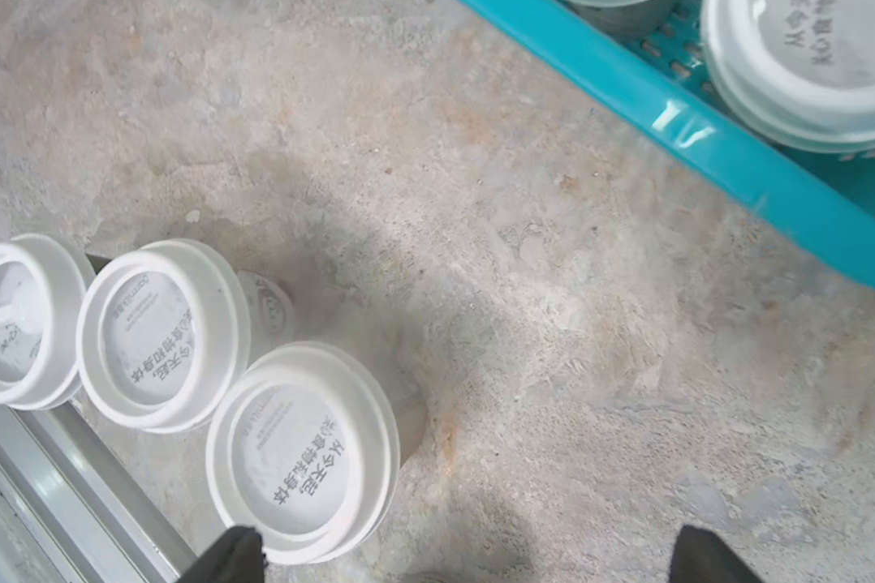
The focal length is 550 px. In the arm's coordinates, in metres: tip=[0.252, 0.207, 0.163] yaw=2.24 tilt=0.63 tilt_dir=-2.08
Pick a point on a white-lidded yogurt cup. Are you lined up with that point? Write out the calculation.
White-lidded yogurt cup: at (320, 426)
Spot straight below the gripper: (565, 402)
Error right in the picture ≈ -0.078 m
Error up in the picture ≈ 0.000 m
Picture right, in the arm's axes = (cos(yaw), sin(yaw)) = (cos(2.24), sin(2.24)) = (-0.620, 0.784)
Picture up, in the arm's axes = (-sin(yaw), cos(yaw)) = (-0.784, -0.620)
Move = error right · picture right + error up · picture up = -0.078 · (-0.620, 0.784) + 0.000 · (-0.784, -0.620) = (0.048, -0.061) m
Goal = tip + move = (0.252, 0.207) + (0.048, -0.061) = (0.300, 0.146) m
Distance to move = √(0.048² + (-0.061)²) = 0.078 m
Lined up (within 0.02 m)? 0.078 ≥ 0.02, so no
